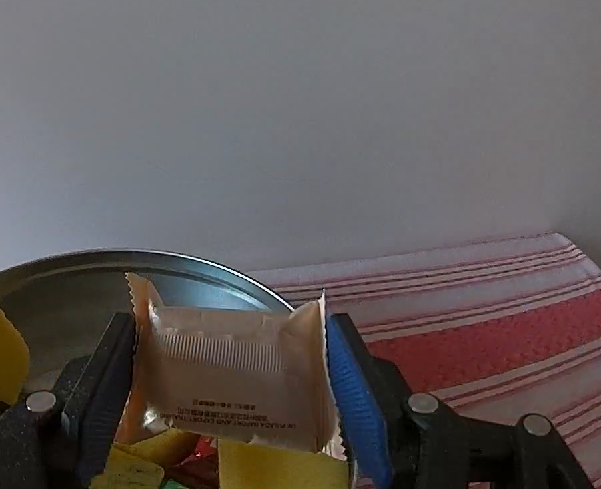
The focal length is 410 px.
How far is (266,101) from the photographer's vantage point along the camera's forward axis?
35.8cm

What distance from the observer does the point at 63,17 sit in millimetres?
264

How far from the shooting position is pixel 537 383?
1.049 feet

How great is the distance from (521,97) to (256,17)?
30.6 cm

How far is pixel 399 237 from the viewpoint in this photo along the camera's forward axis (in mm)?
472

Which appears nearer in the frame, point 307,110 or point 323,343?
point 323,343

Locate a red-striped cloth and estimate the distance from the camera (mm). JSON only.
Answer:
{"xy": [525, 357], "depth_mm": 347}

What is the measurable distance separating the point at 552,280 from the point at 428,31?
1.052 ft

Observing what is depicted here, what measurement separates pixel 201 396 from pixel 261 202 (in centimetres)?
31.6

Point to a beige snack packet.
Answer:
(235,374)

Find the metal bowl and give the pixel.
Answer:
[65,290]

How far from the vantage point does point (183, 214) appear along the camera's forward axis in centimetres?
40.4

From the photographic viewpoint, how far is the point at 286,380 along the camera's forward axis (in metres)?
0.114

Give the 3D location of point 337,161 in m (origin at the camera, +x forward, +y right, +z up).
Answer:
(0.410, 0.038, 0.082)

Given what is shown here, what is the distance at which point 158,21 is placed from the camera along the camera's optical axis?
0.954 ft

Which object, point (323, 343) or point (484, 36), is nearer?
point (323, 343)

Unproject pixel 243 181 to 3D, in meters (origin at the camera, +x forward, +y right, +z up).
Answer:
(0.399, -0.055, 0.062)

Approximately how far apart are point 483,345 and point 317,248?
0.206 m

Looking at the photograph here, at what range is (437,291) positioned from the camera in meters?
0.428

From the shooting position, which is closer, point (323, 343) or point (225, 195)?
point (323, 343)
